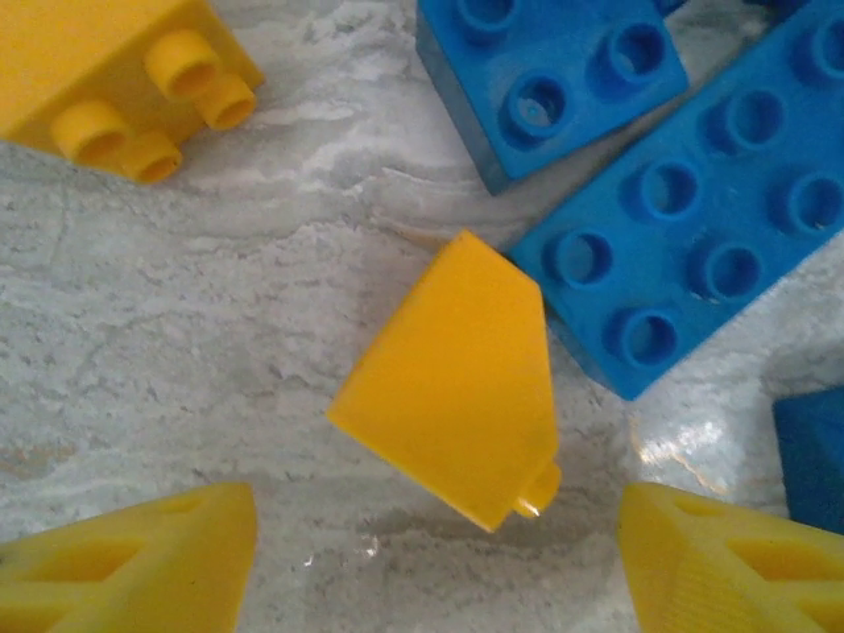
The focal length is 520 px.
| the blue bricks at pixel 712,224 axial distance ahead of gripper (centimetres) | 0.9 |
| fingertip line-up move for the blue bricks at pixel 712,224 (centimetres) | right 4.2, then up 5.0 |
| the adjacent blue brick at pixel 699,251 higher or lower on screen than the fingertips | higher |
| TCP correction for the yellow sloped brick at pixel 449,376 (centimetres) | right 0.2, then up 3.5 |
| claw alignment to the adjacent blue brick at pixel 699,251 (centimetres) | right 4.0, then up 4.7 |
